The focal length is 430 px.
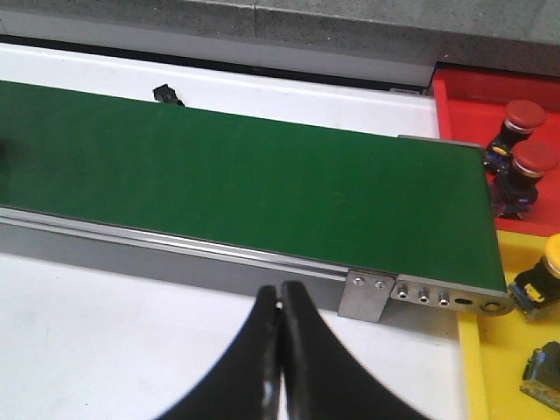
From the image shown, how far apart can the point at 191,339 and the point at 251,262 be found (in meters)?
0.084

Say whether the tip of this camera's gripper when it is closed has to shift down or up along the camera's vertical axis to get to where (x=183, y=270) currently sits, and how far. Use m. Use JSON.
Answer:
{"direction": "down", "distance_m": 0.025}

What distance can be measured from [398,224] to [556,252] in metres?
0.110

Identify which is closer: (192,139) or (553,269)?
(553,269)

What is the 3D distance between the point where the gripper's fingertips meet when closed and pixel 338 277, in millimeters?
203

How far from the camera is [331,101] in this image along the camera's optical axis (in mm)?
547

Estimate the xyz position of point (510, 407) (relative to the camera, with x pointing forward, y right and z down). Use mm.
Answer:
(309, 166, 148)

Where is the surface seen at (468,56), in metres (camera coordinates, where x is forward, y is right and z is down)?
(0.495, 0.218, -0.163)

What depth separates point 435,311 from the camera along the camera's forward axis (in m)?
0.357

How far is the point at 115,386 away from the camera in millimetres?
316

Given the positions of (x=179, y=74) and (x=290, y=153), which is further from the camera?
(x=179, y=74)

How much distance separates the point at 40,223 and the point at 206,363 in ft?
0.544

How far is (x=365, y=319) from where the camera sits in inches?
13.76

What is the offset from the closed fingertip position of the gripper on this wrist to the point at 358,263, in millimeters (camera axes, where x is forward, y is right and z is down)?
(190, 54, 13)

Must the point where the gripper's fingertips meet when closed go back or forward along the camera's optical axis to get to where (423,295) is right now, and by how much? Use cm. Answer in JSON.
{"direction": "forward", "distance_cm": 18.4}

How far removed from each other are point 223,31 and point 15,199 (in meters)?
0.314

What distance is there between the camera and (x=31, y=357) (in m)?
0.327

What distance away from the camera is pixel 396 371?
12.87 inches

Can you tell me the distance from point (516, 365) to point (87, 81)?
55.9cm

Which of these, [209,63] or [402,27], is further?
[209,63]

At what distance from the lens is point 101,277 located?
37.2cm

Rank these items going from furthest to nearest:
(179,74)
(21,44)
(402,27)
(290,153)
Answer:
(21,44) > (179,74) > (402,27) > (290,153)

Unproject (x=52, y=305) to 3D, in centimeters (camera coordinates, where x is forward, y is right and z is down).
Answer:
(35.5, -18.3, 8.6)

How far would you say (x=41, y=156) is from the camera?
36.7 cm

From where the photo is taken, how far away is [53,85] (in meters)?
0.555

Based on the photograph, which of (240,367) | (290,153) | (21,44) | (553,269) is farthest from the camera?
(21,44)

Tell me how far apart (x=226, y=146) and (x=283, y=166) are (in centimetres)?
5.6
